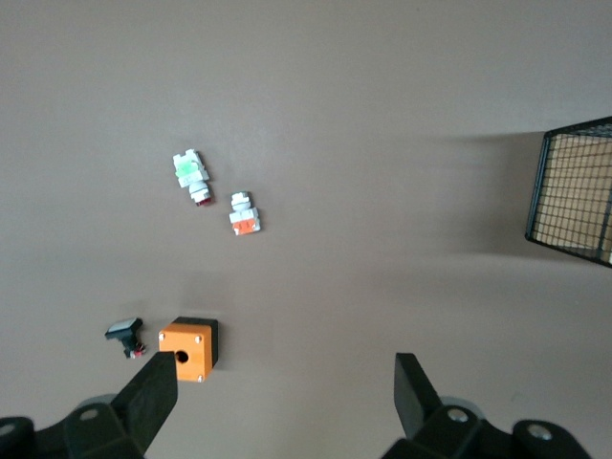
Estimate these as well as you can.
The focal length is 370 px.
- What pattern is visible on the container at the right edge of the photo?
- The container has a grid pattern formed by thin, dark, crossing wires.
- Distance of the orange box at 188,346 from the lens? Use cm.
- Approximately 55.9 centimetres.
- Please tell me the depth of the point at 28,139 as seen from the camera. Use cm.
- 59.6 centimetres from the camera.
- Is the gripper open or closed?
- It is open.
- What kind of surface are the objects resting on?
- The objects are resting on a plain, smooth, greyish surface.
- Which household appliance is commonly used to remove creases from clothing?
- An iron
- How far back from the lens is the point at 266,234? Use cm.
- Maybe 58.4 centimetres.
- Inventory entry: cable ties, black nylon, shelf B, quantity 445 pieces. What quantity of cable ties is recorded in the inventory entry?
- 445 pieces
